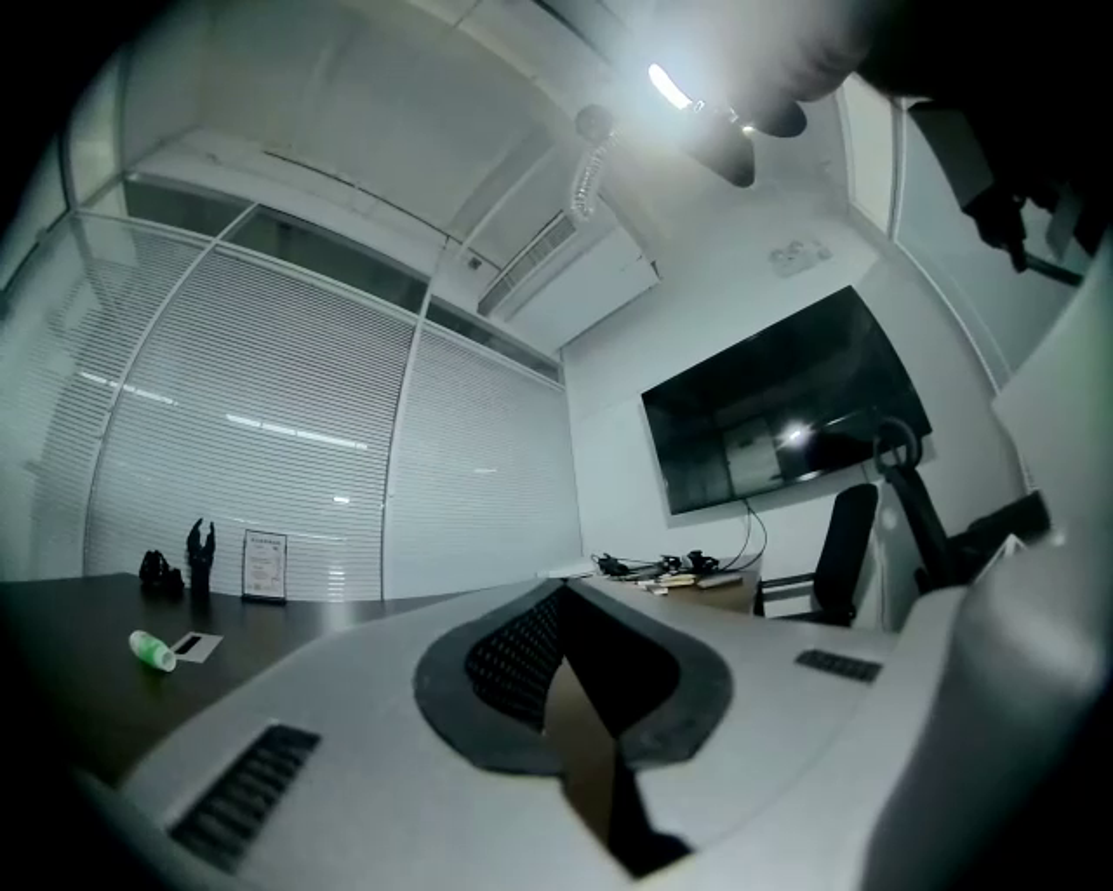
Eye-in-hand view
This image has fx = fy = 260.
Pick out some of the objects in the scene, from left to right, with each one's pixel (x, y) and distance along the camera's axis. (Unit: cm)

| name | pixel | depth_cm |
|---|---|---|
| window blind | [484, 495] | 138.5 |
| black object | [607, 564] | 131.6 |
| black object | [701, 564] | 106.8 |

